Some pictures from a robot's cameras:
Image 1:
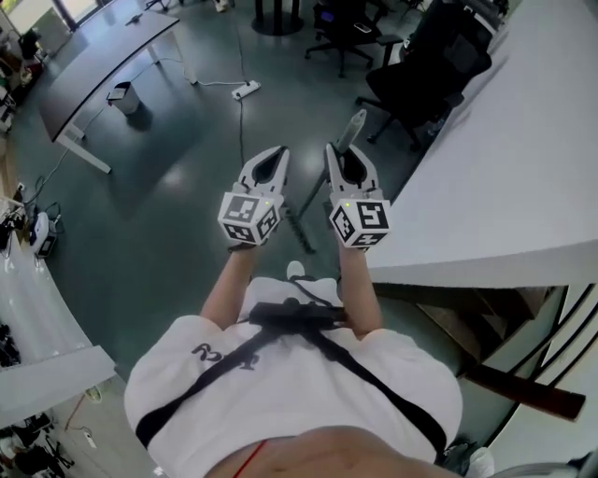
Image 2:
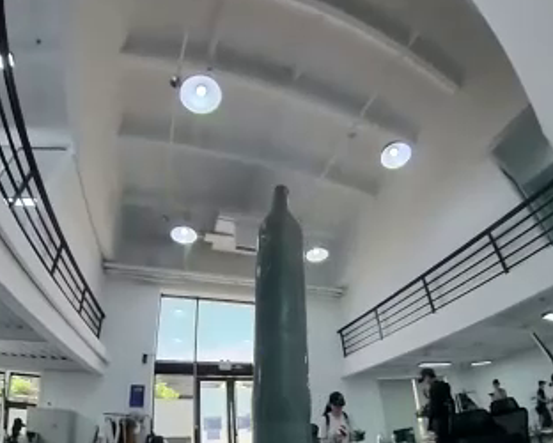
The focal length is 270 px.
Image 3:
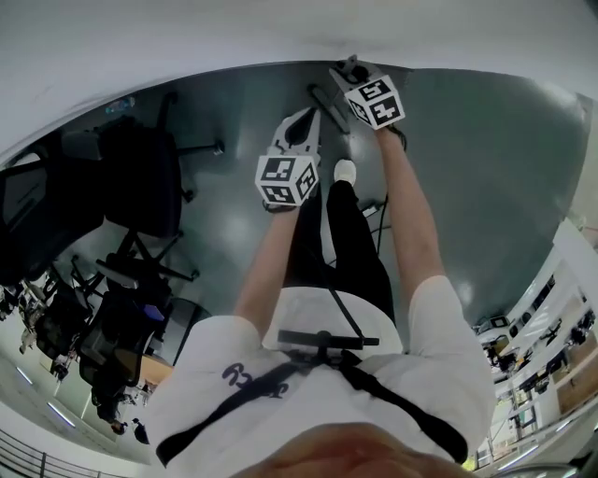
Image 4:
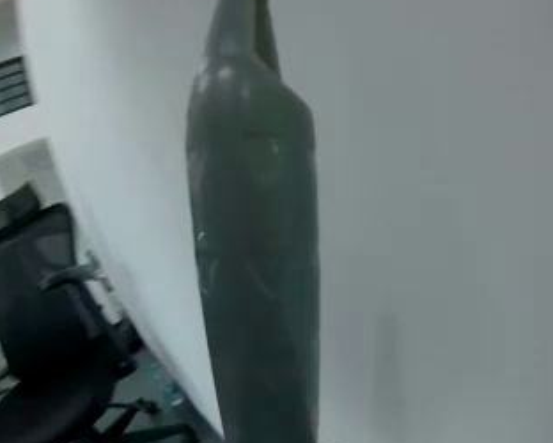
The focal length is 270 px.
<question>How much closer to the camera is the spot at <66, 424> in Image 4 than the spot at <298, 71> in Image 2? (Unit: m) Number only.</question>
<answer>4.62</answer>
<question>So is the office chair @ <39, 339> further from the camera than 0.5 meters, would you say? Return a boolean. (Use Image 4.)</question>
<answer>true</answer>
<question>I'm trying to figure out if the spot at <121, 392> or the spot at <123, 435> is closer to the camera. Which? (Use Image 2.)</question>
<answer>spot at <123, 435></answer>
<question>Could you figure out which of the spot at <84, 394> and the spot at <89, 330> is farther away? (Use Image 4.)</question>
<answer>spot at <89, 330></answer>
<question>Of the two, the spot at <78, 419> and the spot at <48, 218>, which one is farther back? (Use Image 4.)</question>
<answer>spot at <48, 218></answer>
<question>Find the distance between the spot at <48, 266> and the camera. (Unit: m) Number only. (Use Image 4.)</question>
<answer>0.89</answer>
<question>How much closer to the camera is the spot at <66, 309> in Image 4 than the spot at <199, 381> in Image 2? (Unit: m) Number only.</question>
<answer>4.56</answer>
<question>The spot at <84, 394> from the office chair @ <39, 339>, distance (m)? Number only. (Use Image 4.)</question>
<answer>0.44</answer>
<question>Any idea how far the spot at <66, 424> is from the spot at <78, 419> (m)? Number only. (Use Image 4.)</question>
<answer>0.04</answer>
